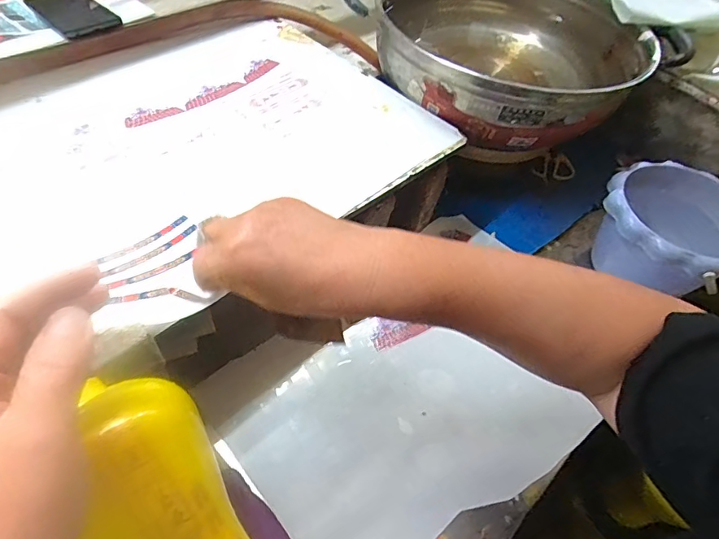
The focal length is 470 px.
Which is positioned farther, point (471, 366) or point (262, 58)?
point (262, 58)

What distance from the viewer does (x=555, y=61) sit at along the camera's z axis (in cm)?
65.9

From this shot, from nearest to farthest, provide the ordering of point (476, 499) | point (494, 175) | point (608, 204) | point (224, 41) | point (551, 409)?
point (476, 499) → point (551, 409) → point (608, 204) → point (224, 41) → point (494, 175)

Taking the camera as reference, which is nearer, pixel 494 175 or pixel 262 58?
pixel 262 58

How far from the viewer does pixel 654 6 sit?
2.461 ft

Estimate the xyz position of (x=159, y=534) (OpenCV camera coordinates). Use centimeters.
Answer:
(-10.6, 14.1, 24.9)

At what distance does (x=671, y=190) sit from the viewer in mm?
578

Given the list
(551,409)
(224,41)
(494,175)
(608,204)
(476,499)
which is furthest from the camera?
(494,175)

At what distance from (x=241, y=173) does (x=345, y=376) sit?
23.0cm

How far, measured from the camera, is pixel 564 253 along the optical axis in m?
0.638

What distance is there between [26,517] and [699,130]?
2.709 ft

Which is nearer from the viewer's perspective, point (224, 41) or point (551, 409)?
point (551, 409)

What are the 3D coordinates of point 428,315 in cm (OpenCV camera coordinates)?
(4.3, 2.9, 30.7)

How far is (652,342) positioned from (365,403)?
0.249 meters

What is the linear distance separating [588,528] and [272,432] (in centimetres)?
56.5

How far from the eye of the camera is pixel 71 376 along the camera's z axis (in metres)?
0.174

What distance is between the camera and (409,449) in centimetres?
44.4

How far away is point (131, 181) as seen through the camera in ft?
1.476

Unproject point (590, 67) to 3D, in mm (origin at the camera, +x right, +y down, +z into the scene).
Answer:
(308, -272, 643)

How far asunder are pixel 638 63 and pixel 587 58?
81 millimetres

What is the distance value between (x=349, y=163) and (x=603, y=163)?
47.4 cm

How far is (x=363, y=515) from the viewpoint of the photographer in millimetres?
407

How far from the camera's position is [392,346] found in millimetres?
503
